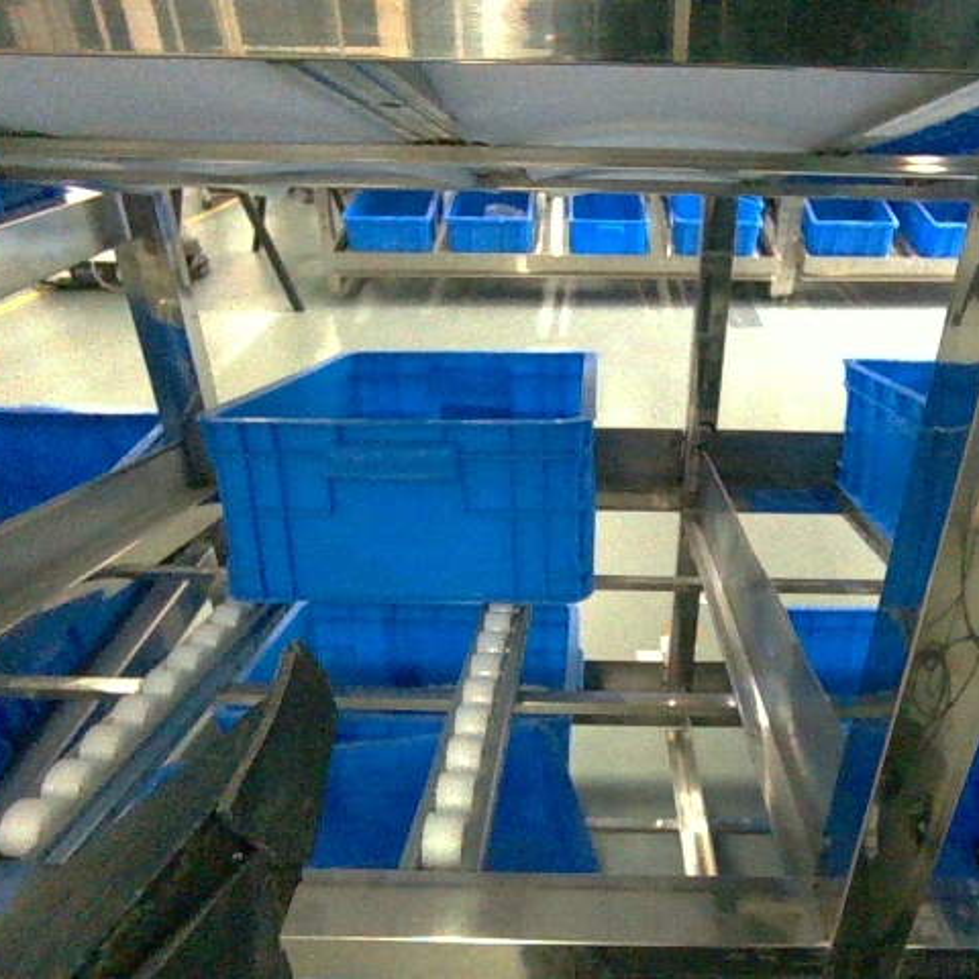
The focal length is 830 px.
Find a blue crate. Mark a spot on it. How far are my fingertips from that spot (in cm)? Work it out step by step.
Where the fingertips would meet: at (678, 693), depth ≈ 10.0 cm
Blue crate: at (390, 478), depth ≈ 66.5 cm
Ahead = object depth - fingertip depth = 66.5 - 10.0 = 56.5 cm
Right of the fingertips ≈ -18.2 cm
Down from the fingertips ≈ -4.6 cm
Straight-line distance = √(ahead² + right² + down²) = √(56.5² + (-18.2)² + (-4.6)²) = 59.5 cm
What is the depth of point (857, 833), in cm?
36.0
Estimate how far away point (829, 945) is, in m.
0.40
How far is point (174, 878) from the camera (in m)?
0.07
